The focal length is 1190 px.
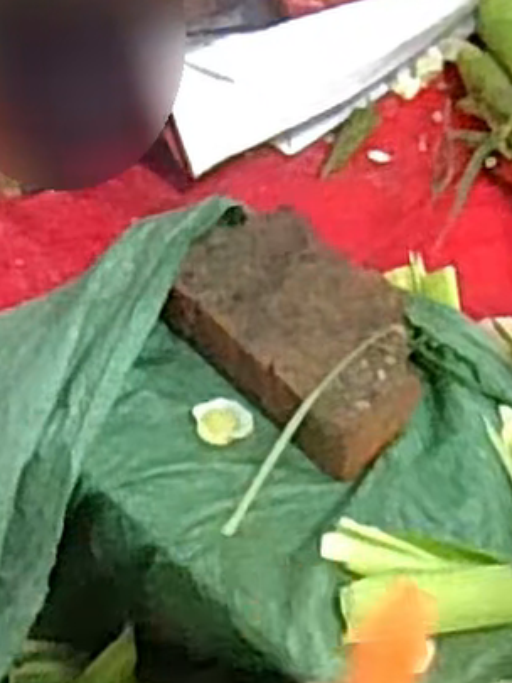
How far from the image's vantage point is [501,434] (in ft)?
2.462

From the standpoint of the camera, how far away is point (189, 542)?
700 mm

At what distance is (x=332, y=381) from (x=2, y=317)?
23.8 centimetres

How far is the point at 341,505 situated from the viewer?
0.708m

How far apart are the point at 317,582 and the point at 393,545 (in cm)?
4.7

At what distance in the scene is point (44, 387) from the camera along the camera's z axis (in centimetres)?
75.1

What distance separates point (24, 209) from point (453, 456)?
383 mm

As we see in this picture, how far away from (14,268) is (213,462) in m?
0.225

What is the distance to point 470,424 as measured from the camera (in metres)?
0.745

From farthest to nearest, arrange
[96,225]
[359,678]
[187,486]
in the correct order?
[96,225], [187,486], [359,678]

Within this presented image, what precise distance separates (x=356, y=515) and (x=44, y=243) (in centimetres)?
32.4

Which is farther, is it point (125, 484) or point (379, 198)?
point (379, 198)

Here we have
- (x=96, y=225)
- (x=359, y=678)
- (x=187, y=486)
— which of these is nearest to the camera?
(x=359, y=678)

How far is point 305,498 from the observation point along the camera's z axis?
0.713 meters

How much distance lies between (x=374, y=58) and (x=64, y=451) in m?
0.395

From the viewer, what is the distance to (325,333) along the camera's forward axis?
744 millimetres

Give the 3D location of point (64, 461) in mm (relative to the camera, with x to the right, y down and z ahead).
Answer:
(-120, 75, 735)

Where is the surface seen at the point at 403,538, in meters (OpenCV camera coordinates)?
(0.083, 0.112, 0.687)

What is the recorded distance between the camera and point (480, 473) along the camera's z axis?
2.373 ft

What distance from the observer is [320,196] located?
0.911 meters

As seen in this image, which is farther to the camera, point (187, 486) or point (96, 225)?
point (96, 225)

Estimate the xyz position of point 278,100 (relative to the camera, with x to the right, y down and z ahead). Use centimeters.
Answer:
(1.6, -18.1, 89.7)

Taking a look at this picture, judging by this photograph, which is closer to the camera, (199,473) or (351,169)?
(199,473)
